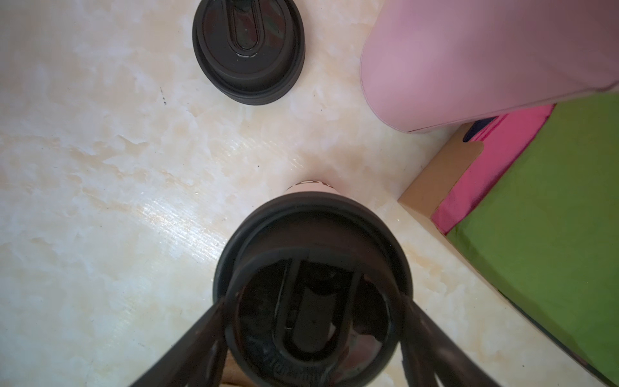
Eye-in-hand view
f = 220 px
Q1. I need the depth offset of the spot at pixel (x=255, y=169) relative to the spot at pixel (x=399, y=319), please.
A. 73 mm B. 123 mm C. 43 mm
A1. B

Q2. Which object has the greater depth, the spot at pixel (x=192, y=329) or the cardboard sheet seen at (x=438, y=174)?
A. the cardboard sheet seen at (x=438, y=174) B. the spot at pixel (x=192, y=329)
A2. A

Q3. What's the straight distance from the cardboard sheet seen at (x=438, y=174) over to the spot at pixel (x=399, y=319)?
A. 132 mm B. 71 mm C. 245 mm D. 454 mm
A3. A

Q4. distance camera the spot at pixel (x=142, y=238)
A. 209 mm B. 339 mm
A4. A

Q5. Estimate the distance between the camera and the spot at pixel (x=555, y=253).
A. 354 mm B. 172 mm
A5. B

